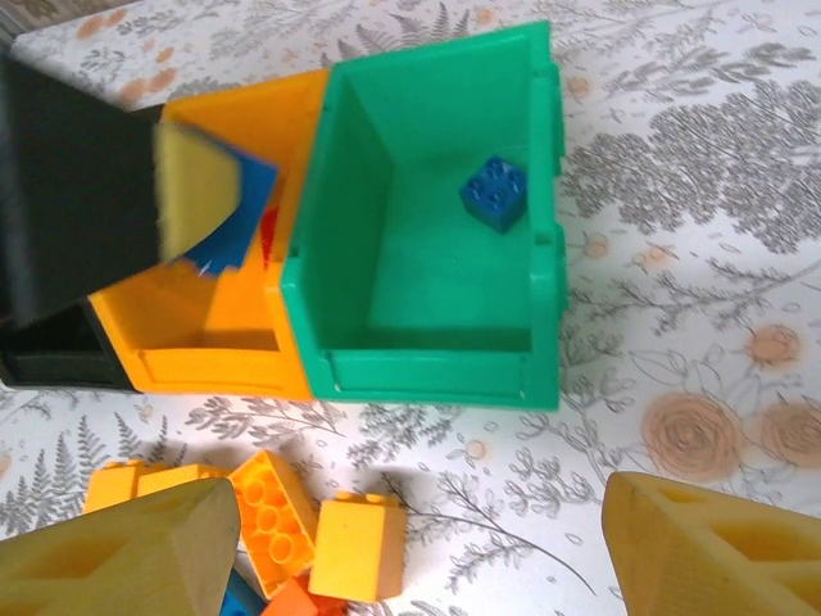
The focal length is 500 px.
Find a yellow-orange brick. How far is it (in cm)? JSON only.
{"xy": [357, 549], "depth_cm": 21.7}
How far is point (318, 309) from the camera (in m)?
0.239
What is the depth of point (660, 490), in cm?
8.1
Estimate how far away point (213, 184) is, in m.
0.146
